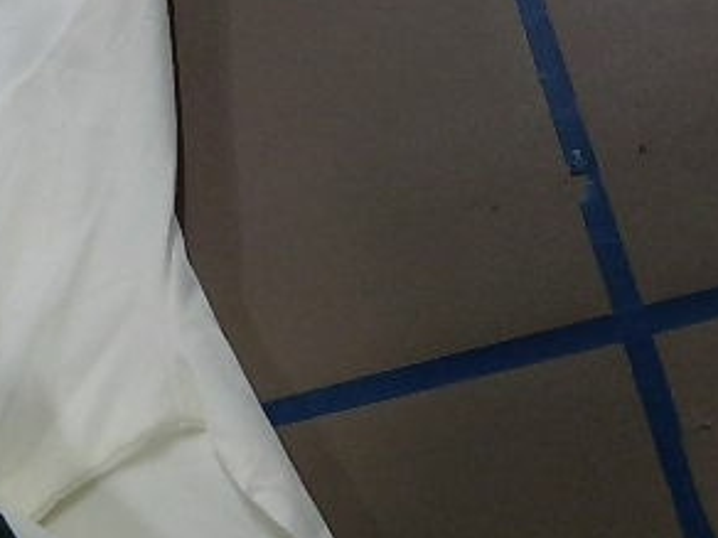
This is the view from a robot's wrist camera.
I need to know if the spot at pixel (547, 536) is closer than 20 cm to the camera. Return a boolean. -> False
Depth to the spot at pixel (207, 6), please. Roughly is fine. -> 46 cm or so.
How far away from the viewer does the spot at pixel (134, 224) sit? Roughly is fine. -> Roughly 45 cm.
